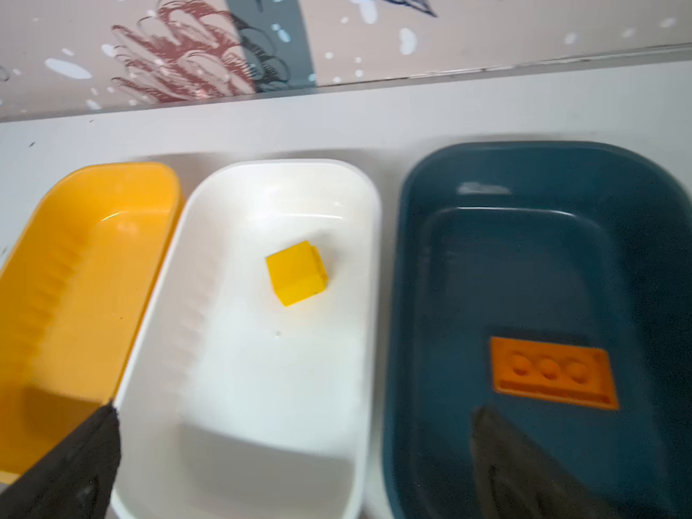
Question: Can you tell me the distance from the gripper's fingers to the yellow brick at (298, 275) (metres)?
Answer: 0.185 m.

Question: How far should I advance the hand so its fingertips are level with the dark blue tray at (551, 240) (metres)?
Answer: 0.177 m.

Question: Looking at the image, is the yellow tray at (38, 361) situated on the gripper's left or right?
Answer: Left.

Question: Which way to the dark blue tray at (551, 240) from the tool tip, left or right?
Answer: Right.

Question: i need the depth for the yellow tray at (38, 361)
Measure in metres.
Answer: 0.337 m.

